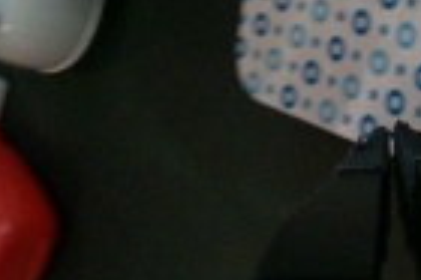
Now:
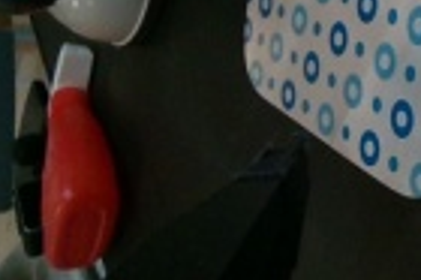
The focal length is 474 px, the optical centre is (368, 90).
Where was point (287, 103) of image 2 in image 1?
[287, 103]
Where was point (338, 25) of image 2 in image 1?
[335, 39]
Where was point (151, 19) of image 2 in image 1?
[94, 44]
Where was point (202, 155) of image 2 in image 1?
[165, 167]
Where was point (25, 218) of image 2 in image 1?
out of view
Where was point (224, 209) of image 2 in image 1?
on the gripper
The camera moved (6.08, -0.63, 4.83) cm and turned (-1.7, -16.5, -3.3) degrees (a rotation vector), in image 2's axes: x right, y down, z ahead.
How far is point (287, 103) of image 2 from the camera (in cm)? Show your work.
Match in image 1: (287, 103)
Lens distortion: small
With the camera's turn undone = (287, 103) rotated by (1.7, 16.5, 3.3) degrees = (424, 88)
Shift in x = 424 - 287 = 137 px
Pixels from centre = 424 - 368 = 56 px
Depth = (focal length * move right - pixels from centre * move ahead) / shift = (474 * 6.08 - 56 * 4.83) / 137 = (2881.92 - 270.48) / 137 = 2611.44 / 137 = 19.1 cm
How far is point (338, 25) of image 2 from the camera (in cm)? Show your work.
Match in image 1: (335, 39)
Lens distortion: small, but non-square pixels can throw off triangulation
Depth: about 17.1 cm
